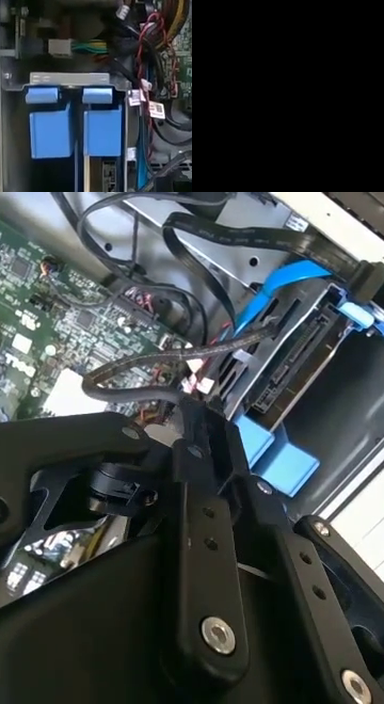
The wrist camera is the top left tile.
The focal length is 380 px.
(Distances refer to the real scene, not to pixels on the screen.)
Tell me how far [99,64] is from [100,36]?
0.179ft

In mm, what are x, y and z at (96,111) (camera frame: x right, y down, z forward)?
(1, 9, 217)

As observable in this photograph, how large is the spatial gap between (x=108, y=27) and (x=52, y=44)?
91mm

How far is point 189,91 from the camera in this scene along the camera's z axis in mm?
348

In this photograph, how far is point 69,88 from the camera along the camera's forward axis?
0.736ft

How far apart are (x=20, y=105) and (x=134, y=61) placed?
101 mm

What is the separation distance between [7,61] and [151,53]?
0.105 metres

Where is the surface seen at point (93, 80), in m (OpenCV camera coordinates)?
(-0.001, -0.009, 0.216)

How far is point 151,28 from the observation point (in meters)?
0.287

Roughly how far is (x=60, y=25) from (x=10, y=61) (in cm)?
9.2

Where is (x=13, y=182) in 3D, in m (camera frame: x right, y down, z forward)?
(-0.050, 0.053, 0.247)

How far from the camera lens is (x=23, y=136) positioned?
26.0 centimetres

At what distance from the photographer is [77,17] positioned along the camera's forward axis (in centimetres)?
34.6

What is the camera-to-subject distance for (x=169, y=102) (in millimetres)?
356

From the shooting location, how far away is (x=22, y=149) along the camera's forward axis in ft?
0.856

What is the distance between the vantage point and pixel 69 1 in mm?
293

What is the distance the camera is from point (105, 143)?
0.718 ft
